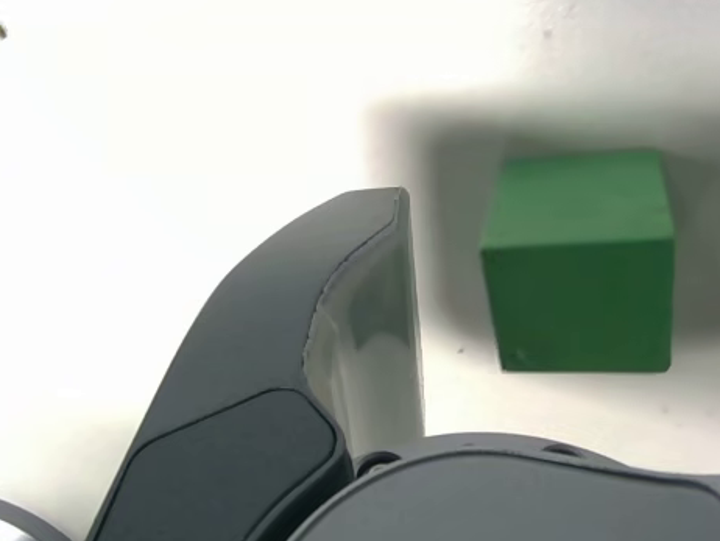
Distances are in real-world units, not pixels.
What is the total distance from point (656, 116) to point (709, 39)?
1.9 centimetres

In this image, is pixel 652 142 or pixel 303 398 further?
pixel 652 142

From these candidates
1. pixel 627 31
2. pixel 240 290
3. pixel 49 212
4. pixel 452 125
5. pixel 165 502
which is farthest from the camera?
pixel 49 212

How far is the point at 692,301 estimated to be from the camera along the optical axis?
6.45 inches

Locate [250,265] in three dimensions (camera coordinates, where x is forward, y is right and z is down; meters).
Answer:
(0.097, -0.017, -0.001)

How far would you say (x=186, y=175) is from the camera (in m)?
0.19

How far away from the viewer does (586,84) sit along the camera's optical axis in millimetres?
136

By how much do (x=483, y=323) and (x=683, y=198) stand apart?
0.233ft

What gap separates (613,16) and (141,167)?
0.14 m

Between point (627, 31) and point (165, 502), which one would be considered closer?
point (165, 502)

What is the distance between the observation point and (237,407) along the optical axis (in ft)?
0.25

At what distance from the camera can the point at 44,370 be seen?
0.29 meters

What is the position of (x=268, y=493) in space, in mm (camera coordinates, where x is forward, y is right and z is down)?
(65, -9, 23)

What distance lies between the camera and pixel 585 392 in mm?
199

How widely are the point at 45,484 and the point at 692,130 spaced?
15.09 inches

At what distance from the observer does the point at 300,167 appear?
0.572 feet

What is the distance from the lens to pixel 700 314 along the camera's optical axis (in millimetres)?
166

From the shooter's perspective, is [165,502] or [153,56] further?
[153,56]

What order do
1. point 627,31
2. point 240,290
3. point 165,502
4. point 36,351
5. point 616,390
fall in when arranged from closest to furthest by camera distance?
1. point 165,502
2. point 240,290
3. point 627,31
4. point 616,390
5. point 36,351

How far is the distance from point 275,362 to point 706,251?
12.7 cm

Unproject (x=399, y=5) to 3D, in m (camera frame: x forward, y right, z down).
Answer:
(0.138, 0.009, -0.061)

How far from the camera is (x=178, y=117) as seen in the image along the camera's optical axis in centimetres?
17.6

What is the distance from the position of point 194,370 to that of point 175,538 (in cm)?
2.3
